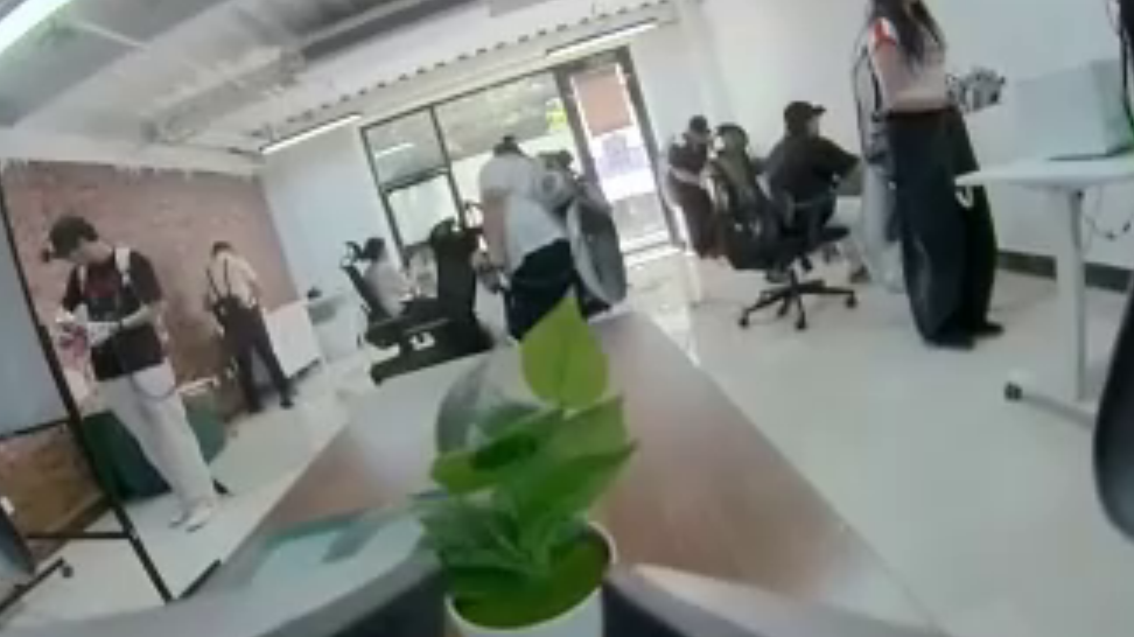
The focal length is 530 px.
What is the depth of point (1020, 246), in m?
2.335
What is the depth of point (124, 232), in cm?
369.4
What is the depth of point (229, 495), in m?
2.715
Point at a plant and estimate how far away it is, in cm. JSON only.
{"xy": [519, 474], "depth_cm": 23.5}
